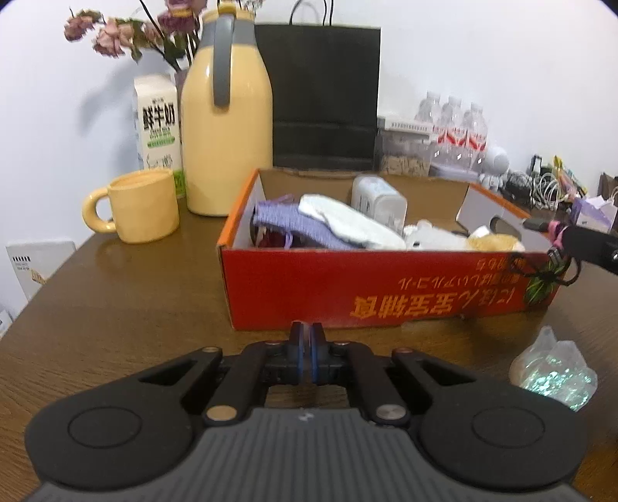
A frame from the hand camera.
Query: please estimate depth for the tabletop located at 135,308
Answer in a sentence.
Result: The camera is 22.2 centimeters from the tabletop located at 135,308.
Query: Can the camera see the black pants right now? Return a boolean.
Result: False
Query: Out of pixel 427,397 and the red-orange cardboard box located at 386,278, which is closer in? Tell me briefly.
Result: pixel 427,397
